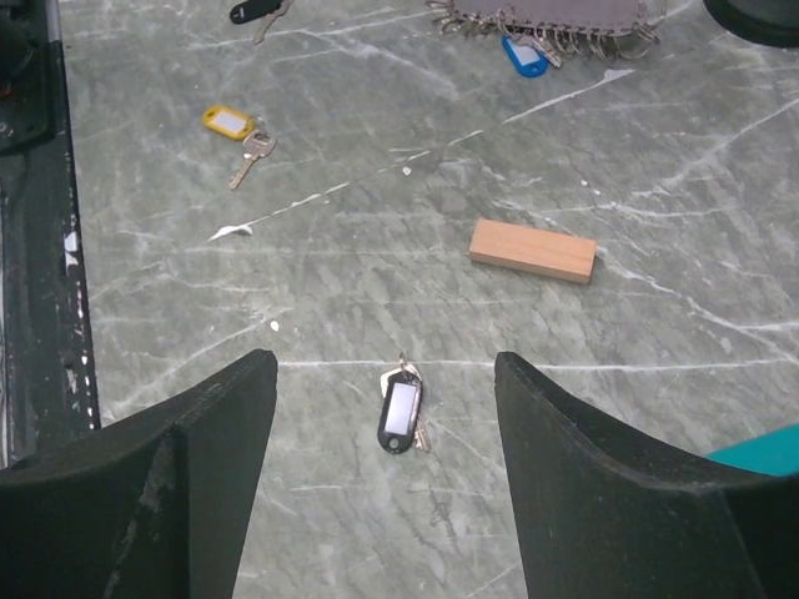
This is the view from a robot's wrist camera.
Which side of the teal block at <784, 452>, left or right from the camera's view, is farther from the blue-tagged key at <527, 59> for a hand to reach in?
right
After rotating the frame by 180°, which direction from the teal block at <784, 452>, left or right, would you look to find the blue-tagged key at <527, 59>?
right
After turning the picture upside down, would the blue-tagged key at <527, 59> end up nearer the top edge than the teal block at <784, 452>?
no
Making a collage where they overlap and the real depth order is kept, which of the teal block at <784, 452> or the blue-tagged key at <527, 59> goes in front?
the teal block
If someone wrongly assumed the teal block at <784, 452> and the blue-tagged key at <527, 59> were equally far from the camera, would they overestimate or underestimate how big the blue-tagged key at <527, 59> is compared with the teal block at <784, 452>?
underestimate
